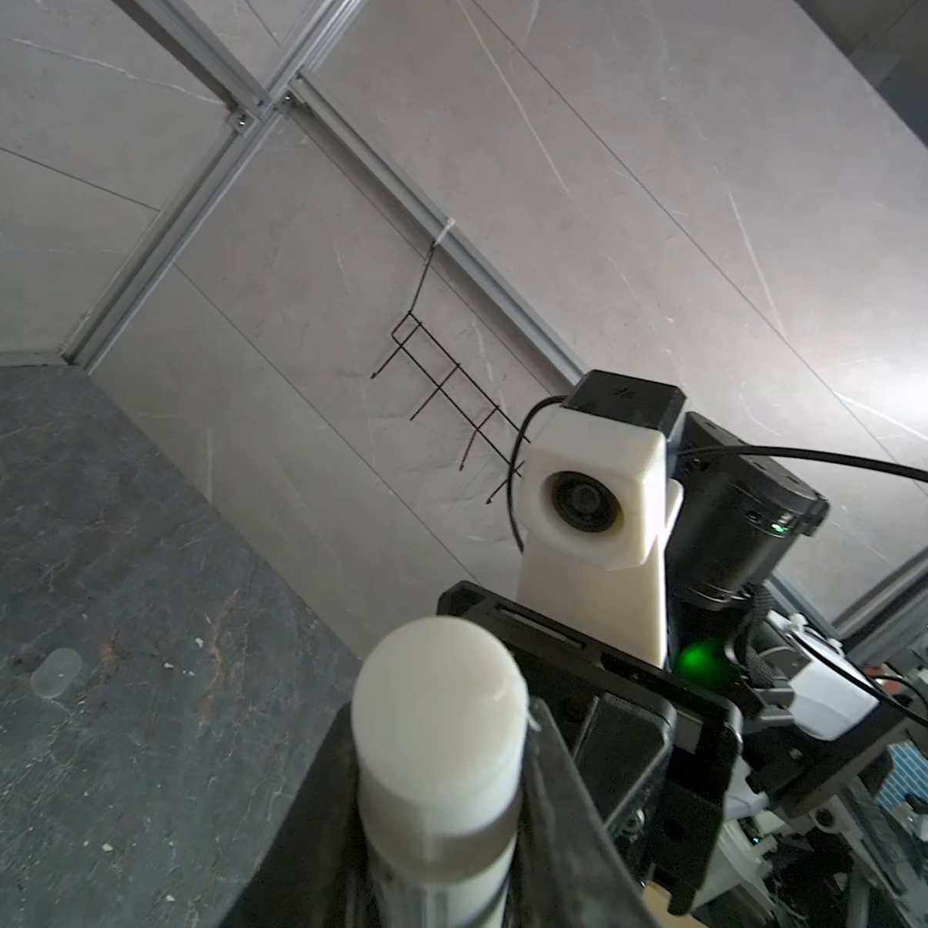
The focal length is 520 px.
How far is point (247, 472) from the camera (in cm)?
77.7
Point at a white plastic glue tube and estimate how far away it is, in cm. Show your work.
Location: (441, 687)
Endpoints: (359, 772), (520, 772)
Apparent size = 520 − 359 = 161 px
True size ≈ 2.0 cm
Distance = focal length × true size / apparent size = 520 × 2.0 / 161 = 6.5 cm
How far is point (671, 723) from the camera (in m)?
0.14
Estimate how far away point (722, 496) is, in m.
0.20
